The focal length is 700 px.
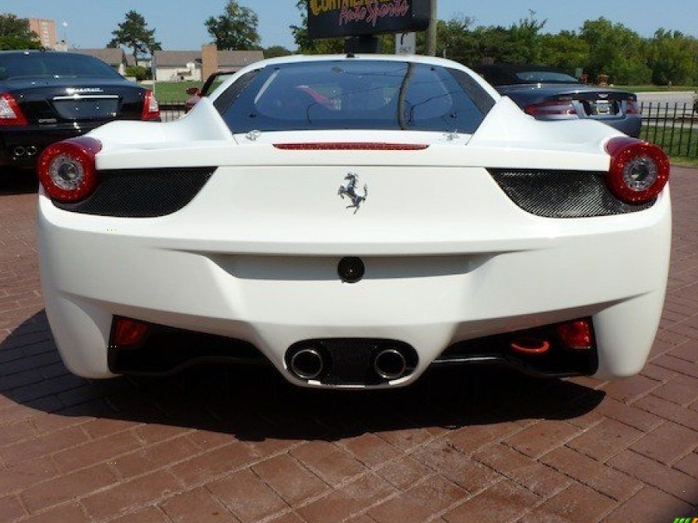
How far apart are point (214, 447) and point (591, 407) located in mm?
1484

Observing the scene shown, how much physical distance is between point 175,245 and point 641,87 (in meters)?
76.5

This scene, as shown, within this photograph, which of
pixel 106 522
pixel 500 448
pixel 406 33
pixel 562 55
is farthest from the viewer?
pixel 562 55

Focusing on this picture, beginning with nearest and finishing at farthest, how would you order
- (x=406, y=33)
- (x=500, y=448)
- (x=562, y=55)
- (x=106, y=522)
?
(x=106, y=522) < (x=500, y=448) < (x=406, y=33) < (x=562, y=55)

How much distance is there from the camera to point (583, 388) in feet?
9.78

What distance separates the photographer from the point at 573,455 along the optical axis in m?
2.45

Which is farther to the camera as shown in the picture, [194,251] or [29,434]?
[29,434]

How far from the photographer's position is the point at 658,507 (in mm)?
2132

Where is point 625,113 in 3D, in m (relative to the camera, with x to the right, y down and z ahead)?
(3.89, -2.08, 9.88)

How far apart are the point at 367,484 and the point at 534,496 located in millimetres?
523

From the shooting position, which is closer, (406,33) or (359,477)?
(359,477)

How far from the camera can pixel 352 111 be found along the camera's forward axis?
9.17 feet

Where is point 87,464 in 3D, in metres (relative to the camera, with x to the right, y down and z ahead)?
(-0.89, 0.69, 2.39)

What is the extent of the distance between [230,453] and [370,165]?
1121 millimetres

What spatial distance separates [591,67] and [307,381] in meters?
78.9

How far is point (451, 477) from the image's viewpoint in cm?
230

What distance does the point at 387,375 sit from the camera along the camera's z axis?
2.28 metres

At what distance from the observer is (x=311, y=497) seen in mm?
2194

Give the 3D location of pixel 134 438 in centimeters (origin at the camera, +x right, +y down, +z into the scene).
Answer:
(-78, 65, 257)

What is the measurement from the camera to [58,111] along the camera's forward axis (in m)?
7.48

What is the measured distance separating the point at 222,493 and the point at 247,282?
2.20 ft

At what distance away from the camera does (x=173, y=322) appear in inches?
90.0
